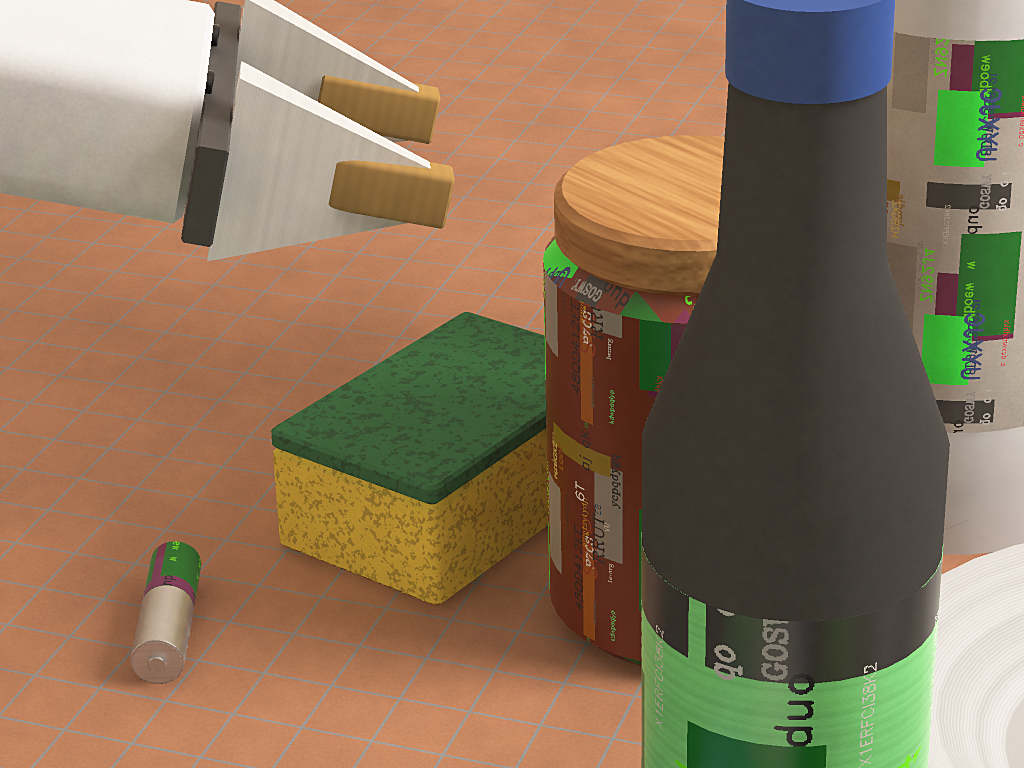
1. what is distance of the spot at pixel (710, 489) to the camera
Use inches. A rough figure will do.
18 inches.
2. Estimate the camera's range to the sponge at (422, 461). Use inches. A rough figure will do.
27 inches.
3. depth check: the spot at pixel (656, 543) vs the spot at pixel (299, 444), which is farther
The spot at pixel (299, 444).
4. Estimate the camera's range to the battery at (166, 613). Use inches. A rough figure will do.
26 inches.
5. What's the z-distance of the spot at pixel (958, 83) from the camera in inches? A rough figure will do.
25 inches.
